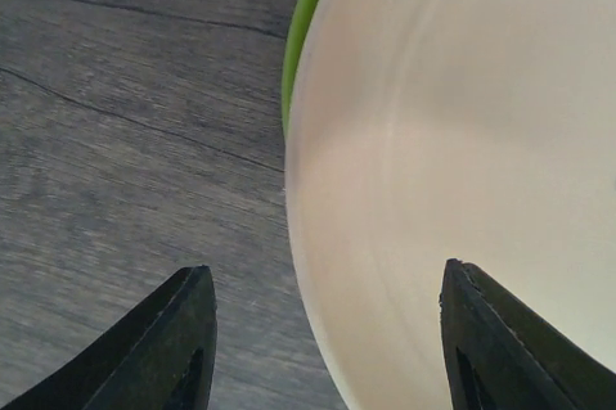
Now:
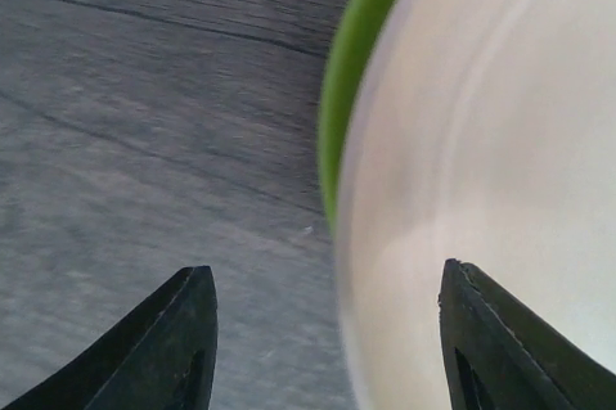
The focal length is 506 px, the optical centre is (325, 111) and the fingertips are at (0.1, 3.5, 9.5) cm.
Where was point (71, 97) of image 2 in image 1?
[85, 81]
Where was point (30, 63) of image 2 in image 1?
[51, 54]
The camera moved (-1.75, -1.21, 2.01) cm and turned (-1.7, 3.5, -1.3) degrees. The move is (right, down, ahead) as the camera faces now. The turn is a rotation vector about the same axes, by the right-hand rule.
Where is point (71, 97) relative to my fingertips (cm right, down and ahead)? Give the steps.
Match in image 1: (85, 81)
Lens distortion: small
With the camera's turn undone = (85, 81) rotated by (1.7, -3.5, 1.3) degrees = (46, 59)
Parallax in y = 59 - 97 = -38 px
Pixels from centre = 59 - 111 = -52 px
Depth = (focal length * move down - pixels from centre * move ahead) / parallax = (506 * (-1.21) - (-52) * 2.01) / (-38) = (-612.26 - (-104.52)) / (-38) = -507.74 / (-38) = 13.4 cm
Right of the camera = (x - centre x) * depth / focal length = (71 - 325) * 13.4 / 506 = -6.7 cm
Down from the camera = (y - centre y) * depth / focal length = (97 - 111) * 13.4 / 506 = -0.4 cm
Offset = (right, down, depth) - fingertips = (-6.7, -0.4, 13.4) - (0.1, 3.5, 9.5) = (-6.8, -3.9, 3.9) cm
Between the fingers? no
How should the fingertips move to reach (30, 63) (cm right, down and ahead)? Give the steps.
Match in image 1: (51, 54)
Lens distortion: small
With the camera's turn undone = (51, 54) rotated by (1.7, -3.5, 1.3) degrees = (10, 30)
Parallax in y = 30 - 63 = -33 px
Pixels from centre = 30 - 111 = -81 px
Depth = (focal length * move down - pixels from centre * move ahead) / parallax = (506 * (-1.21) - (-81) * 2.01) / (-33) = (-612.26 - (-162.81)) / (-33) = -449.45 / (-33) = 13.6 cm
Right of the camera = (x - centre x) * depth / focal length = (30 - 325) * 13.6 / 506 = -7.9 cm
Down from the camera = (y - centre y) * depth / focal length = (63 - 111) * 13.6 / 506 = -1.3 cm
Offset = (right, down, depth) - fingertips = (-7.9, -1.3, 13.6) - (0.1, 3.5, 9.5) = (-8.0, -4.8, 4.1) cm
Between the fingers? no
